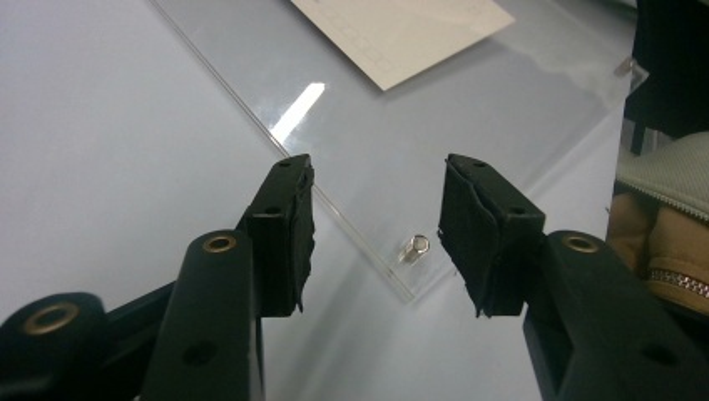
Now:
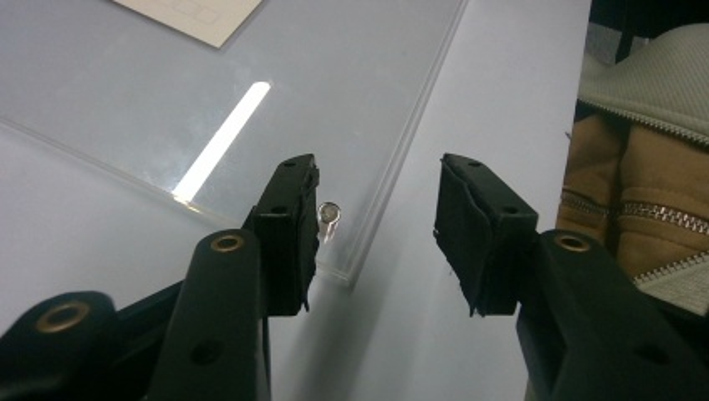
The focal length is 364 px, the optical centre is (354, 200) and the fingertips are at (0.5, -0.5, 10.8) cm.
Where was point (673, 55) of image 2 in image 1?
[698, 153]
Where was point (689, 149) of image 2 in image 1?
out of view
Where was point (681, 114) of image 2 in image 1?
[704, 202]
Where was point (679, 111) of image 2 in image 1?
[703, 199]
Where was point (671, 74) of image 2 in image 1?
[696, 168]
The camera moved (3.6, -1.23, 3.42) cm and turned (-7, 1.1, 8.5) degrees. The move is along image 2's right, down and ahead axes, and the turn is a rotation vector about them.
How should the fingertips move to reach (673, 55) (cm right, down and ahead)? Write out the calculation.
Same point in image 1: (698, 153)
Lens distortion: small
With the camera's turn undone = (698, 153) rotated by (7, -1.1, -8.5) degrees = (682, 57)
Shift in x = 682 − 673 = 9 px, too small to triangulate
Depth ≈ 20.9 cm
Right of the camera = (x − centre x) × depth / focal length = (673 − 354) × 20.9 / 364 = 18.3 cm
Down from the camera = (y − centre y) × depth / focal length = (55 − 200) × 20.9 / 364 = -8.3 cm
From the fingertips = (right, down, depth) − fingertips = (18.3, -8.3, 20.9) − (0.5, -0.5, 10.8) = (17.8, -7.8, 10.1) cm
Between the fingers? no
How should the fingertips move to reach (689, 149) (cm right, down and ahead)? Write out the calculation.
Same point in image 1: out of view, so can't triangulate
Depth ≈ 17.8 cm
Right of the camera ≈ 16.6 cm
Down from the camera ≈ -2.5 cm
From the fingertips = (right, down, depth) − fingertips = (16.6, -2.5, 17.8) − (0.5, -0.5, 10.8) = (16.1, -2.0, 7.0) cm
Between the fingers? no
